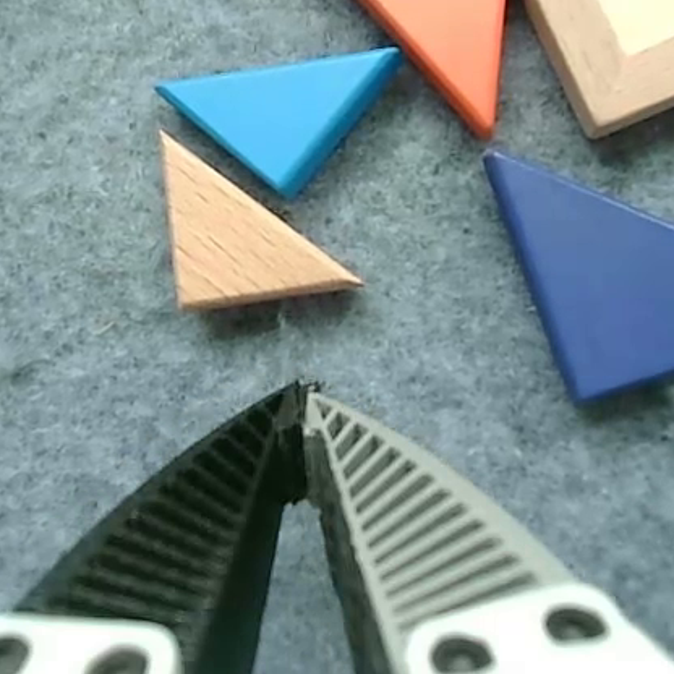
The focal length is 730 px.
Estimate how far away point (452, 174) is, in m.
0.139
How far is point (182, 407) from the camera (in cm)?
14.3
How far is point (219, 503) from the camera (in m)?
0.097
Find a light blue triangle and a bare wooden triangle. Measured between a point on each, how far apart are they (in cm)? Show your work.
Light blue triangle: pixel (284, 109), depth ~ 13.5 cm
Bare wooden triangle: pixel (234, 234), depth ~ 13.4 cm
Offset in the image plane ~ 2.5 cm
Depth offset = 13.5 - 13.4 = 0.1 cm
Distance = sqrt(offset in the image plane**2 + depth offset**2) = sqrt(2.5**2 + 0.1**2) = 2.5 cm
